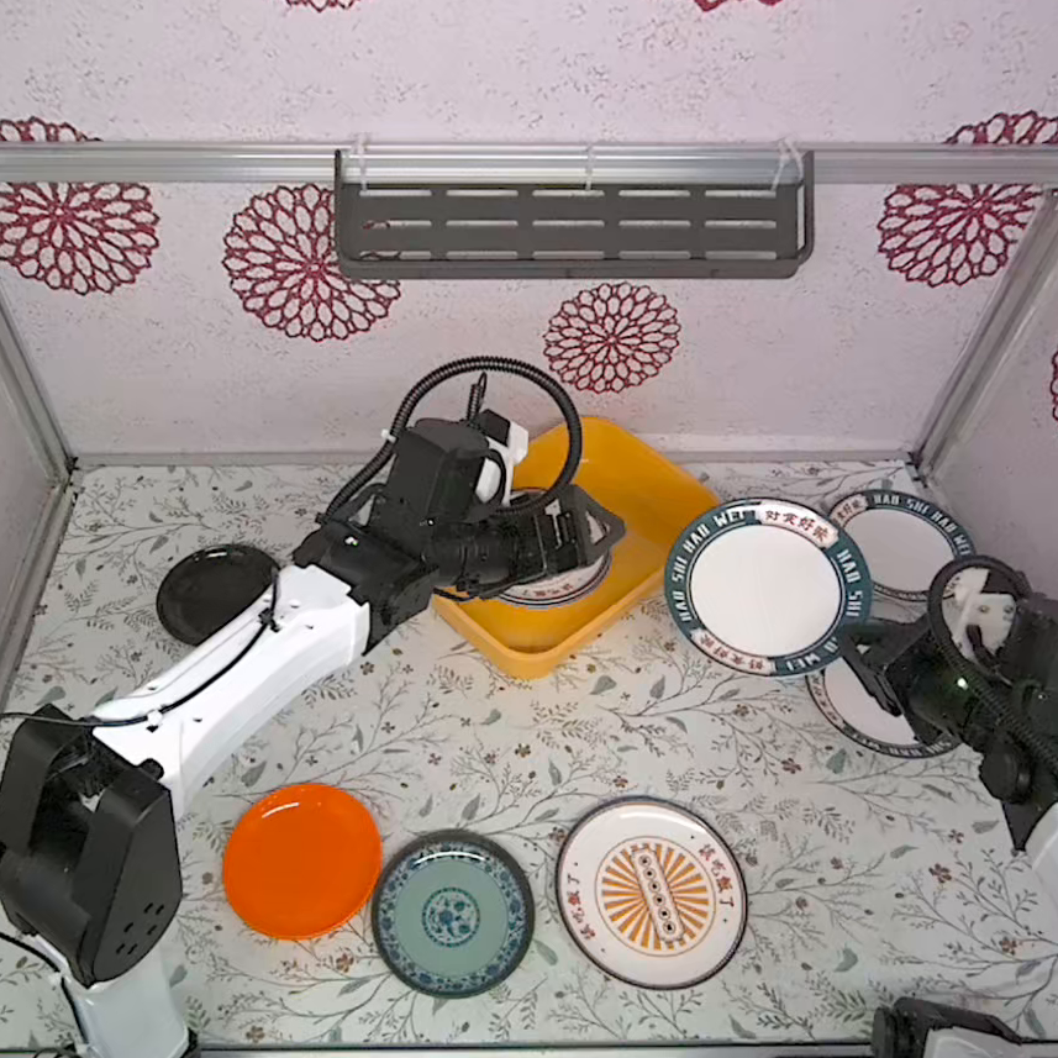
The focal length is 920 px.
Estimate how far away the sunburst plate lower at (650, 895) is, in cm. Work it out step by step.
Actual size ≈ 18.0 cm
Endpoints: (554, 895), (747, 895)
Size in the image = 747 − 554 = 193 px
Distance from the camera = focal length × actual size ÷ size in the image = 920 × 18.0 ÷ 193 = 85.8 cm
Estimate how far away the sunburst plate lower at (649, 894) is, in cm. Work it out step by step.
Actual size ≈ 17.1 cm
Endpoints: (649, 799), (649, 988)
Size in the image = 988 − 799 = 189 px
Distance from the camera = focal length × actual size ÷ size in the image = 920 × 17.1 ÷ 189 = 83.2 cm
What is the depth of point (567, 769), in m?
0.958
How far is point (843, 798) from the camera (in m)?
0.940
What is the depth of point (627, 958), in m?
0.829
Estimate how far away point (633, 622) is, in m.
1.085
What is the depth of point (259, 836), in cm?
90.0
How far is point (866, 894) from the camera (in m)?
0.877
